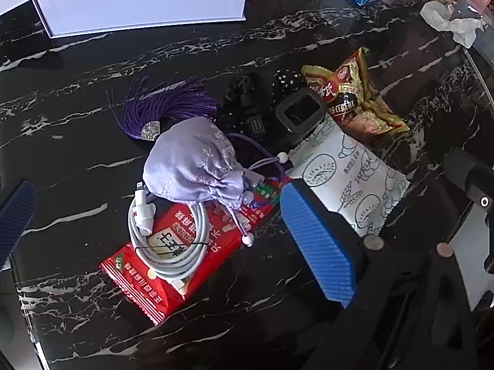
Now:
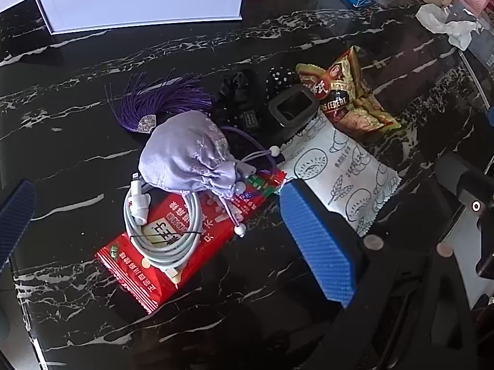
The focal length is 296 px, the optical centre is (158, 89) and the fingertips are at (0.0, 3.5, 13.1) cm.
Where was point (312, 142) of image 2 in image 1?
[320, 148]
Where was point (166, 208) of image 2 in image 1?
[172, 218]
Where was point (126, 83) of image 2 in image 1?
[128, 88]
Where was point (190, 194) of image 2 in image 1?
[196, 204]
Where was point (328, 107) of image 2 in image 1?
[336, 110]
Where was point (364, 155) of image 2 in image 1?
[373, 159]
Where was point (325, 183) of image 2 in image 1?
[334, 190]
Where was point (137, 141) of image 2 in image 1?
[140, 148]
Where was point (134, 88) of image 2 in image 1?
[137, 93]
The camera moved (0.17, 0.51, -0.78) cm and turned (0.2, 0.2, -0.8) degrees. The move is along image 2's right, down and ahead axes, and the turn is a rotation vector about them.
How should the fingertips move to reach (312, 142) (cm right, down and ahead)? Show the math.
Same point in image 1: (320, 148)
Lens distortion: too large to triangulate
Depth: about 20.1 cm
Right of the camera: about 11.7 cm
Down from the camera: about 4.1 cm
Offset = (right, down, depth) - fingertips = (11.7, 4.1, 20.1) - (0.0, 3.5, 13.1) = (11.7, 0.6, 7.0) cm
Is that point where the fingertips would close? no
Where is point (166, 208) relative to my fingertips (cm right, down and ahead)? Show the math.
Same point in image 1: (172, 218)
Lens distortion: too large to triangulate
Depth: about 20.2 cm
Right of the camera: about 0.6 cm
Down from the camera: about 8.6 cm
Offset = (right, down, depth) - fingertips = (0.6, 8.6, 20.2) - (0.0, 3.5, 13.1) = (0.6, 5.1, 7.1) cm
Is that point where the fingertips would close? no
